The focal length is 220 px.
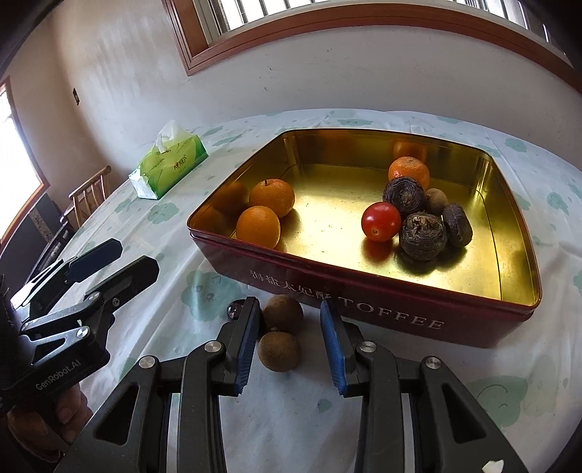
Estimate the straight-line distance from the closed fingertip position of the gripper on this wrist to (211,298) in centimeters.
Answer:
7.2

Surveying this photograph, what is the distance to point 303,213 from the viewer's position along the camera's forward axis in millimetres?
207

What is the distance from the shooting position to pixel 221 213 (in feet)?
0.614

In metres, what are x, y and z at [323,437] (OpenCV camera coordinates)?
(0.018, 0.100, 0.086)

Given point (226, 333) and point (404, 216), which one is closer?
point (226, 333)

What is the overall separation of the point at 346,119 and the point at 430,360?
0.423m

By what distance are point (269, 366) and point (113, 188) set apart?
3.049m

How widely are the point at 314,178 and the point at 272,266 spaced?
0.506ft

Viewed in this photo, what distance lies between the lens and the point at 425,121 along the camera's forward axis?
1.041ft

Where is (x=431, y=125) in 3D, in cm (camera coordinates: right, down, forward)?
(25.8, -22.2, 30.2)

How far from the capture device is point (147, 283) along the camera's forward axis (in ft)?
0.382

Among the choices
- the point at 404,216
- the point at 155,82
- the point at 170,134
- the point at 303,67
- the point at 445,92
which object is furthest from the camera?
the point at 155,82

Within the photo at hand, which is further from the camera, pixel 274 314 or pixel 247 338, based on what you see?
pixel 274 314

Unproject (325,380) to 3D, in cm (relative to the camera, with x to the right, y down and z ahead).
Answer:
(2.0, 7.4, 10.9)

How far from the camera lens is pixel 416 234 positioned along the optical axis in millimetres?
136

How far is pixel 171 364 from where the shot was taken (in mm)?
70

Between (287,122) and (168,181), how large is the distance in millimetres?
271

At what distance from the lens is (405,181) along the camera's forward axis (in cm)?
16.2

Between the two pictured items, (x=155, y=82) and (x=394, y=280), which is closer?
(x=394, y=280)

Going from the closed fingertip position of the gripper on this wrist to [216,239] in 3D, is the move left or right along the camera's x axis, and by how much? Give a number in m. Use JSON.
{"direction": "left", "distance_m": 0.047}

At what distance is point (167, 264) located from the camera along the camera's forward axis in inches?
8.04

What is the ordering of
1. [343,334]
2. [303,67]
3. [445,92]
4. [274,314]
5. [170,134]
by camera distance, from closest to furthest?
1. [343,334]
2. [274,314]
3. [170,134]
4. [445,92]
5. [303,67]

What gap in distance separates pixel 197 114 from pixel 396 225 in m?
0.959

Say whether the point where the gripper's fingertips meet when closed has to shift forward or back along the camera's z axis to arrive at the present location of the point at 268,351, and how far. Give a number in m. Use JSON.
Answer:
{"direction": "back", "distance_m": 0.024}

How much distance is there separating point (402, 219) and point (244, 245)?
0.123 meters

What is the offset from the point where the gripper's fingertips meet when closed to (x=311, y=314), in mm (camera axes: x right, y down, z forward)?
(13, 6, 9)

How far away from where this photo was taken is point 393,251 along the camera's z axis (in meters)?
0.156
